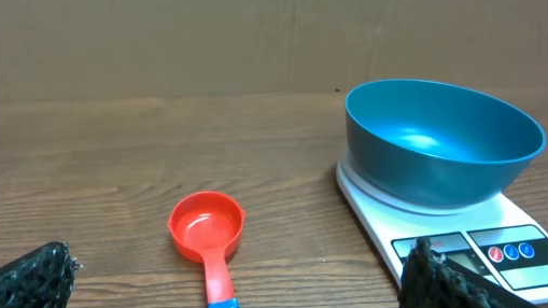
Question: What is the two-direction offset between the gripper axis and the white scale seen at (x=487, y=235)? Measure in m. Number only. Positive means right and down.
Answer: [0.214, 0.137]

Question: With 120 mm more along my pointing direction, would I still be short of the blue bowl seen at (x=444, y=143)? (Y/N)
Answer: Y

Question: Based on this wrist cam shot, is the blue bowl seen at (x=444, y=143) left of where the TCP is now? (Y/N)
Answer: N

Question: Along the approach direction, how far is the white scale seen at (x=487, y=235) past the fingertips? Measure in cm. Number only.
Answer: 16.5

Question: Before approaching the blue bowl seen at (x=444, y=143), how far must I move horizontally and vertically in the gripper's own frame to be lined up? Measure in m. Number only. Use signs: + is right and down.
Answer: [0.225, 0.104]

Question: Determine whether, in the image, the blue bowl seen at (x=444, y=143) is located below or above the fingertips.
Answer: above

